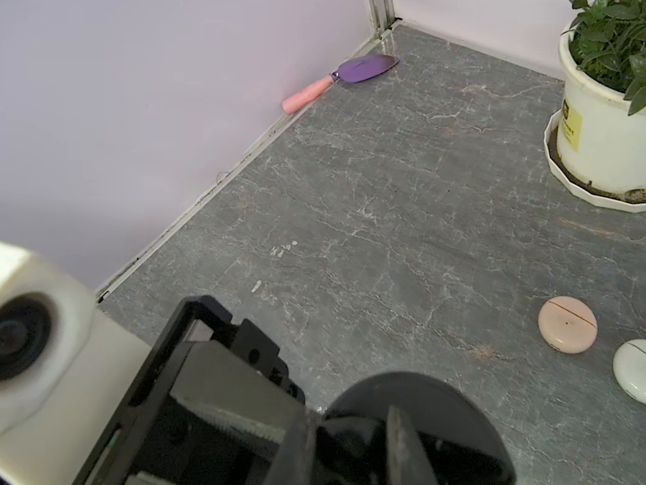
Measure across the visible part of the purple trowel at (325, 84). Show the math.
Real size ≈ 19.6 cm
Edge pixels: (282, 104), (390, 55)
Size in the image = √((390 − 282)² + (104 − 55)²) = 119 px
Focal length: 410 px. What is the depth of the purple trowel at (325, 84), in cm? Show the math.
Distance from the camera = focal length × real size ÷ size in the image = 410 × 19.6 ÷ 119 = 67.5 cm
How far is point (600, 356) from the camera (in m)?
0.38
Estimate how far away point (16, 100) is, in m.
0.44
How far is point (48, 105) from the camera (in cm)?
46.6
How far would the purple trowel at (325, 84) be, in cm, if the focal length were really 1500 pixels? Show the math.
Distance from the camera = focal length × real size ÷ size in the image = 1500 × 19.6 ÷ 119 = 247.1 cm
